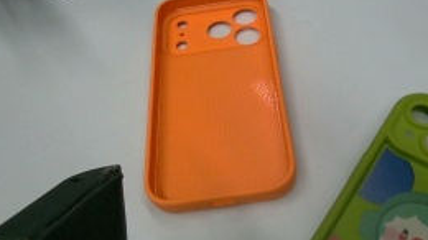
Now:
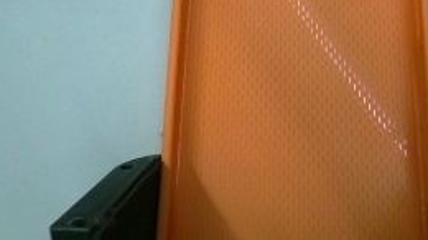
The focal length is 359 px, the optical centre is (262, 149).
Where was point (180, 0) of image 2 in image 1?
[157, 61]
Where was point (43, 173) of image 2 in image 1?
[89, 150]
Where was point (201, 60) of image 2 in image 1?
[169, 86]
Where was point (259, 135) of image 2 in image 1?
[200, 114]
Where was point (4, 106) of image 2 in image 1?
[67, 124]
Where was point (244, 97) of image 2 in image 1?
[192, 99]
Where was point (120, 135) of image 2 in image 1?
[129, 125]
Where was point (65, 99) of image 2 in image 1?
[99, 115]
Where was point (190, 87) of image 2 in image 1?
[164, 99]
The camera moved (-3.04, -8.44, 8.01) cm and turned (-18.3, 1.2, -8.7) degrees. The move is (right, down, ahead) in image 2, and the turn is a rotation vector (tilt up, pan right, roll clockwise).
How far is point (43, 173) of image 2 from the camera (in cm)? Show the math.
In image 1: (89, 150)
Lens distortion: small
Without the rotation = (89, 150) rotated by (18.3, -1.2, 8.7) degrees = (79, 1)
Parallax in y = 1 - 173 = -172 px
Pixels from centre = 1 - 149 = -148 px
Depth = (focal length × move down - pixels from centre × move ahead) / parallax = (359 × (-8.44) - (-148) × 8.01) / (-172) = (-3029.96 - (-1185.48)) / (-172) = -1844.48 / (-172) = 10.7 cm
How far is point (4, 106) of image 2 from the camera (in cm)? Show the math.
In image 1: (67, 124)
Lens distortion: small
Without the rotation = (67, 124) rotated by (18.3, -1.2, 8.7) degrees = (54, -33)
Parallax in y = -33 - 106 = -139 px
Pixels from centre = -33 - 149 = -182 px
Depth = (focal length × move down - pixels from centre × move ahead) / parallax = (359 × (-8.44) - (-182) × 8.01) / (-139) = (-3029.96 - (-1457.82)) / (-139) = -1572.14 / (-139) = 11.3 cm
